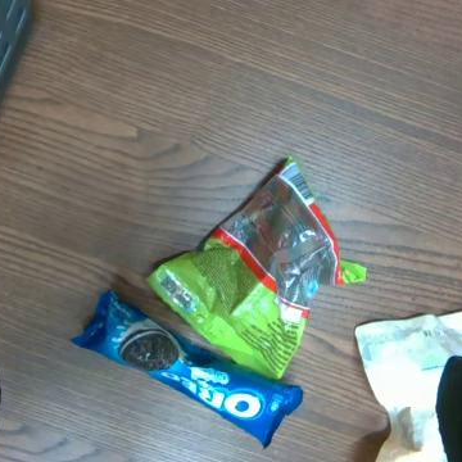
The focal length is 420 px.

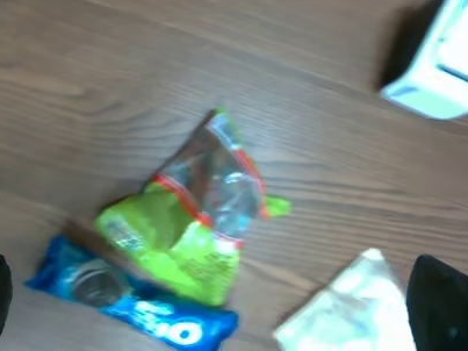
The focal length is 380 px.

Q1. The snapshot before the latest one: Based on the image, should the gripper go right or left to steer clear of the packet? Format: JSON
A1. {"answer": "left"}

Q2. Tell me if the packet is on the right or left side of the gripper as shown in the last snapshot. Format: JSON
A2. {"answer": "left"}

